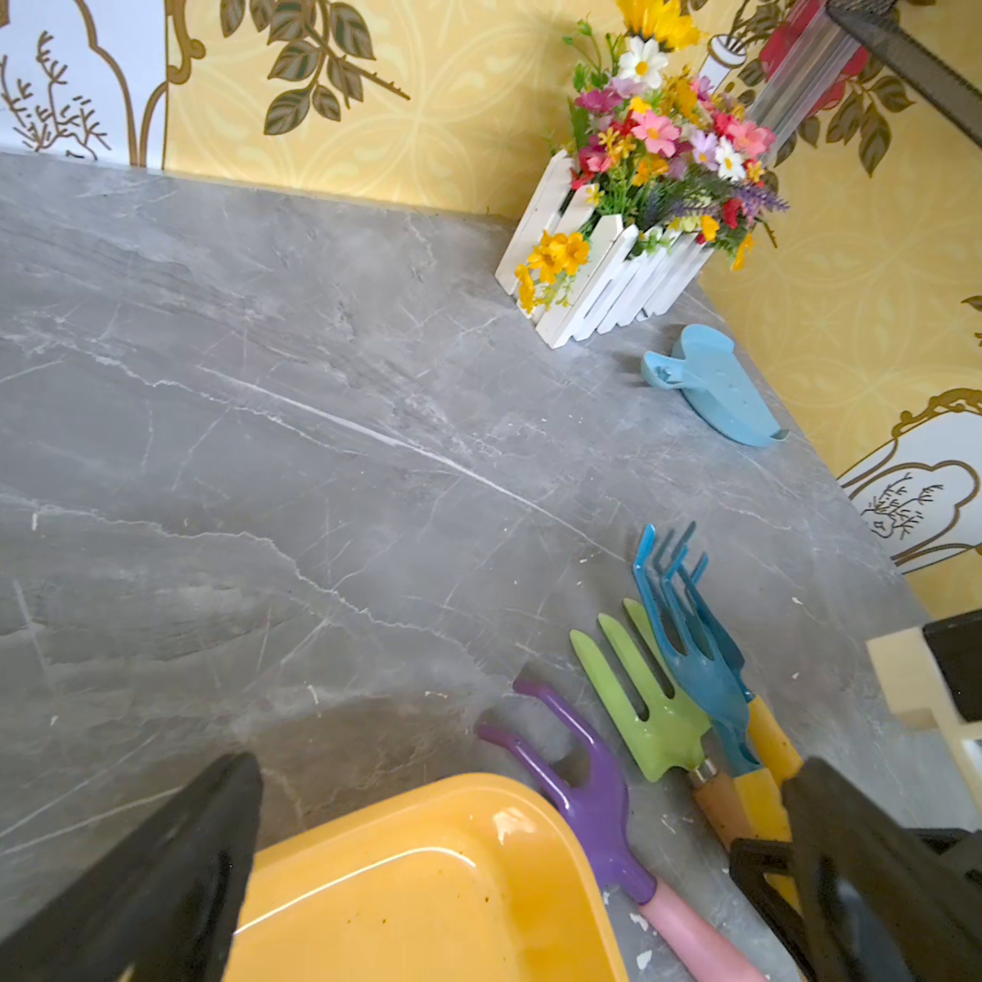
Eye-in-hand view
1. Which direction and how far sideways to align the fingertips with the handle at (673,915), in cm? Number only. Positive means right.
+8
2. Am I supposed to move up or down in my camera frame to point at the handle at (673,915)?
down
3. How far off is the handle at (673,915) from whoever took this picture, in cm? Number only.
27
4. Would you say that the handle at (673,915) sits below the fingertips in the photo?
yes
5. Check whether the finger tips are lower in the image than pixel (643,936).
no
